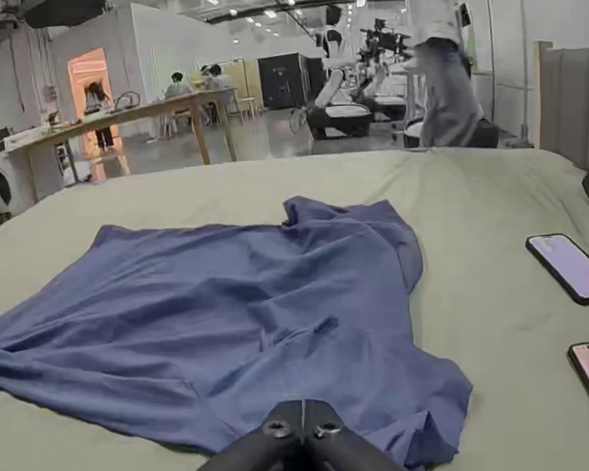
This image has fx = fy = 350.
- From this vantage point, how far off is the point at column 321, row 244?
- 0.49 m
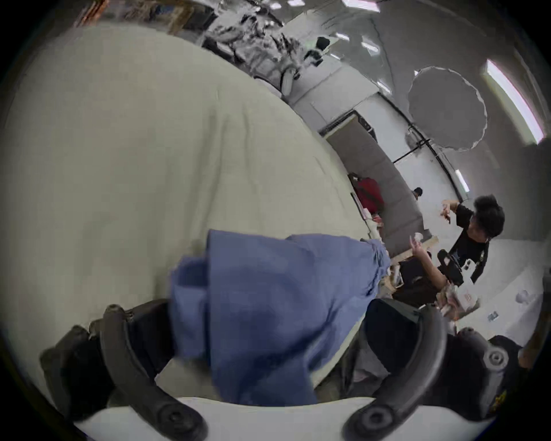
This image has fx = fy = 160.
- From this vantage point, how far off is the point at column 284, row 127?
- 0.45 m
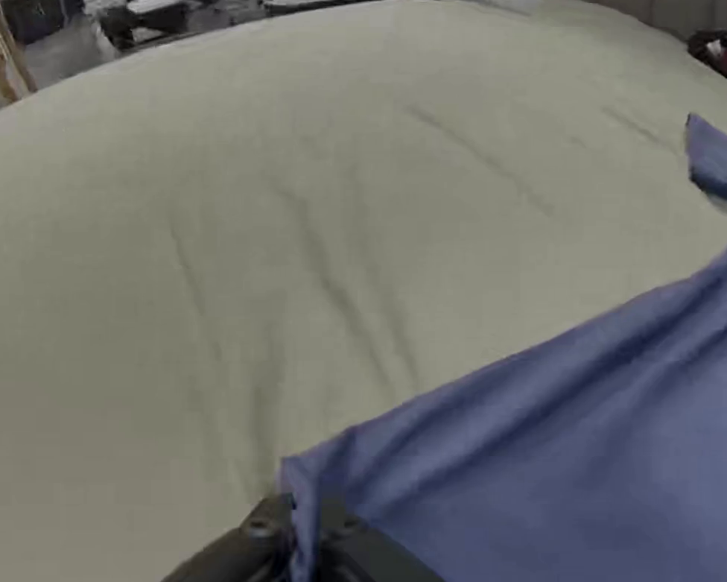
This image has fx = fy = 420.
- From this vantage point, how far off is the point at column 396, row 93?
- 0.36 m
